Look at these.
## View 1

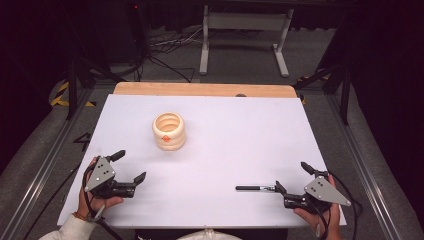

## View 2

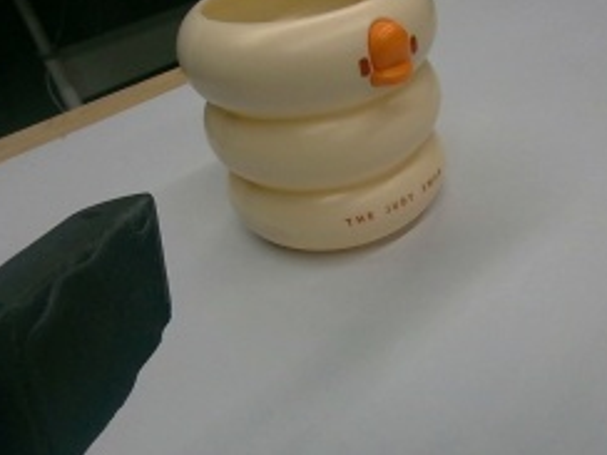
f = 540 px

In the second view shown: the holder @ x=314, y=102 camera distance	19 cm
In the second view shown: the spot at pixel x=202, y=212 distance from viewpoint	29 cm
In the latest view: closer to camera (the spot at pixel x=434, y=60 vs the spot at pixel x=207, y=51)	the spot at pixel x=207, y=51
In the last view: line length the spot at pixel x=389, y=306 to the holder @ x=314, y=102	8 cm
